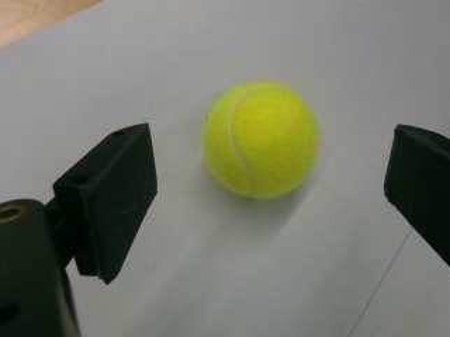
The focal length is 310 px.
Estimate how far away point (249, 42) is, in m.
0.259
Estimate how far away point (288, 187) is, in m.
0.165
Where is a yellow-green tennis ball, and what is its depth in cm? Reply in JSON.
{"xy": [260, 127], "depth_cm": 14.7}
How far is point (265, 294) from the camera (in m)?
0.170
